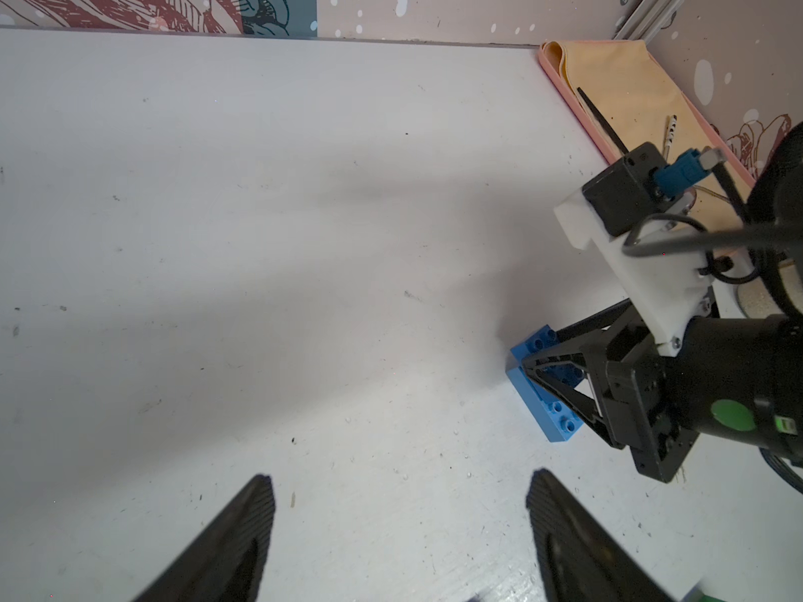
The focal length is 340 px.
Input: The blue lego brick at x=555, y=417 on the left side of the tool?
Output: no
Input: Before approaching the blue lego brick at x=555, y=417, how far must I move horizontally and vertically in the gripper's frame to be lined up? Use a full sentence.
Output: The in-plane displacement from the gripper axis to the blue lego brick at x=555, y=417 amounts to 11.8 centimetres right and 10.2 centimetres down.
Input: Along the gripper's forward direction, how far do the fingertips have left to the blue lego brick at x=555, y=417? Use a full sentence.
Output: In the gripper's forward direction, the gap from the tips to the blue lego brick at x=555, y=417 measures 12.4 centimetres.
